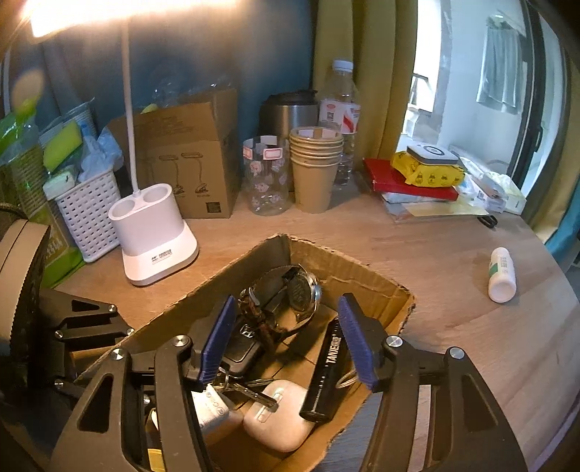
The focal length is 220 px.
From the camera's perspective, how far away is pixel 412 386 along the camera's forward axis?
0.165 feet

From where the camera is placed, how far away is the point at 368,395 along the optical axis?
0.088m

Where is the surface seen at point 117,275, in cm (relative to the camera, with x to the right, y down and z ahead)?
(-22.7, 5.2, 22.8)

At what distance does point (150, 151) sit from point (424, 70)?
2.363 meters

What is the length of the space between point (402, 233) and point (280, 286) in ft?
0.675

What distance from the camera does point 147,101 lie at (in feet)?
0.896

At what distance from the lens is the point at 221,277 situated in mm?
158

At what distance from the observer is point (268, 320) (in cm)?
16.8

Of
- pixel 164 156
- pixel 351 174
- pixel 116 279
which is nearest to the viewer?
pixel 116 279

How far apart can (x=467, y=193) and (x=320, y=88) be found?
1.150 ft

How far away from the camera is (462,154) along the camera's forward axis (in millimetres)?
1651

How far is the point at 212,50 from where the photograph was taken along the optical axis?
24.4cm

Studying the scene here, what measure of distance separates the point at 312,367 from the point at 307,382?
0.044 ft

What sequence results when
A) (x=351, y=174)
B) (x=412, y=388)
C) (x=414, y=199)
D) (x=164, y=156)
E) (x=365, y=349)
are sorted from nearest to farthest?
(x=412, y=388)
(x=365, y=349)
(x=164, y=156)
(x=414, y=199)
(x=351, y=174)

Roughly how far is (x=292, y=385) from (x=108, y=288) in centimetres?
24.8

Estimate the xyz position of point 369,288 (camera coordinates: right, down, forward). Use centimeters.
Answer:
(6.2, 4.1, 16.5)

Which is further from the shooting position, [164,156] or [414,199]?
[414,199]

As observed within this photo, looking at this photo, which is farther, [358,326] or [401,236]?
[401,236]

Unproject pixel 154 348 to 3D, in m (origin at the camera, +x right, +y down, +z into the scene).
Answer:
(-0.097, 0.080, 0.125)

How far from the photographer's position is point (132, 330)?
12.8cm

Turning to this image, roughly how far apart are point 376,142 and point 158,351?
0.458 m

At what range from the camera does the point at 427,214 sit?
13.02 inches

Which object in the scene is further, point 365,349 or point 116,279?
point 116,279
